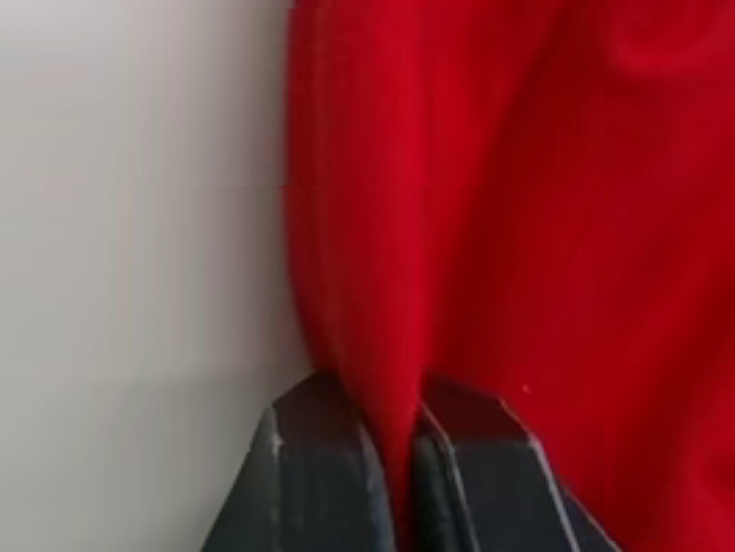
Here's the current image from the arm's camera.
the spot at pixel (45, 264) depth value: 0.096 m
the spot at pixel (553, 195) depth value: 0.108 m
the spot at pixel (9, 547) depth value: 0.084 m
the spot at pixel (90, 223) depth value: 0.099 m
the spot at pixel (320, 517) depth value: 0.068 m
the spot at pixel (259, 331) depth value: 0.100 m
